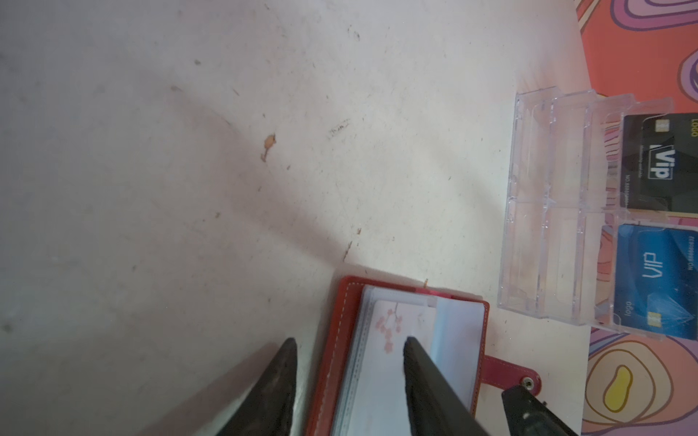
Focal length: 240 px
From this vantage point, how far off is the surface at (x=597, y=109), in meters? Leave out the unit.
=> 0.235
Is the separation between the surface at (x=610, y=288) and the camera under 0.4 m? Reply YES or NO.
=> YES
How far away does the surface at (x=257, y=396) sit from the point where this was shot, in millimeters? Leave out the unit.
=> 65
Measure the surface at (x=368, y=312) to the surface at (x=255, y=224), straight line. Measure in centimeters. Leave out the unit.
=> 6.2
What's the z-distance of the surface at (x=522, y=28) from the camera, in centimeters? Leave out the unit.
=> 25.4
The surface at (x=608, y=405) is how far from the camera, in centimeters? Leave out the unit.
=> 53.5
